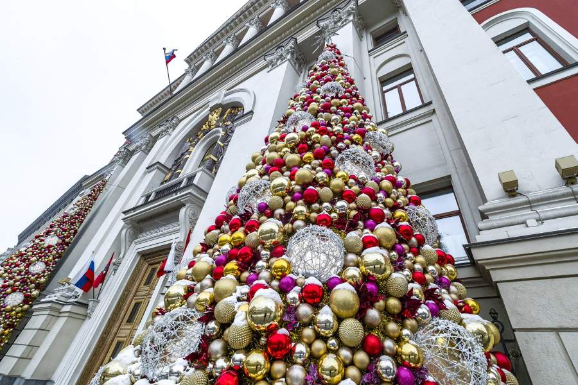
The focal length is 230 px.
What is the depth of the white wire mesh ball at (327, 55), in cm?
414.1
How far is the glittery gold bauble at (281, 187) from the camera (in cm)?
191.7
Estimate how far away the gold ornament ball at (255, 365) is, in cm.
102.3
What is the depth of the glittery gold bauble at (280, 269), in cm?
138.0
